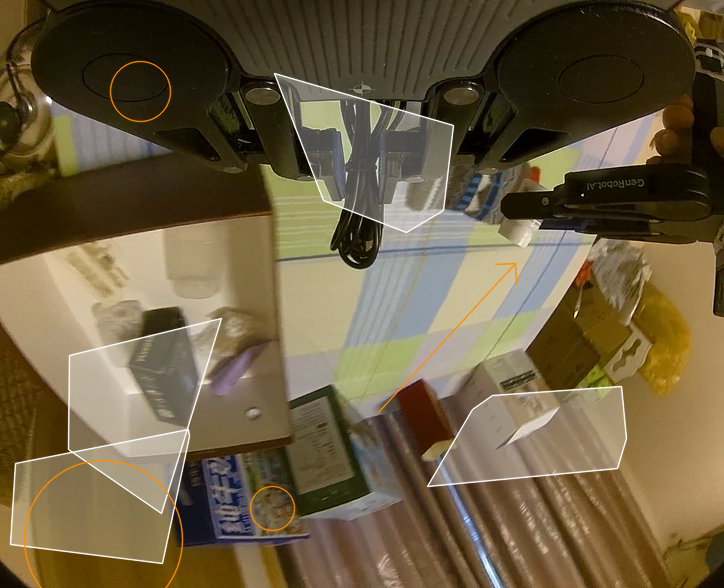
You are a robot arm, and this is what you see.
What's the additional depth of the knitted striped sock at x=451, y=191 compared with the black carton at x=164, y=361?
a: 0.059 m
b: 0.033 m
a
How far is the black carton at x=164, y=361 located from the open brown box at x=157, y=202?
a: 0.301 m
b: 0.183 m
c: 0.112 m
b
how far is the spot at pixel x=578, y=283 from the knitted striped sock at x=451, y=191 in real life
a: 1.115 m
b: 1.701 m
a
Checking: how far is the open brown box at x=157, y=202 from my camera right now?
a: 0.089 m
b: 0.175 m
b
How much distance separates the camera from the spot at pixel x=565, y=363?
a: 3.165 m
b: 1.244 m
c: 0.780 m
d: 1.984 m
b
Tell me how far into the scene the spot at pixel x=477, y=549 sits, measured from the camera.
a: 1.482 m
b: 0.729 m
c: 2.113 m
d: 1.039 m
d
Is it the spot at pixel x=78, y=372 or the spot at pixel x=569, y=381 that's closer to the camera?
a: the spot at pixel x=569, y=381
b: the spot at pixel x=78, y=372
b
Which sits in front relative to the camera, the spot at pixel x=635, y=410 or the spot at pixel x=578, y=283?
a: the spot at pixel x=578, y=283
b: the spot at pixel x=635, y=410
a
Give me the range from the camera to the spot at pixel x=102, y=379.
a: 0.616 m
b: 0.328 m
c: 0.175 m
b
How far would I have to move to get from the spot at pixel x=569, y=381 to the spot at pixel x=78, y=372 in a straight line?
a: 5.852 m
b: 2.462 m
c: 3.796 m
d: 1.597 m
d
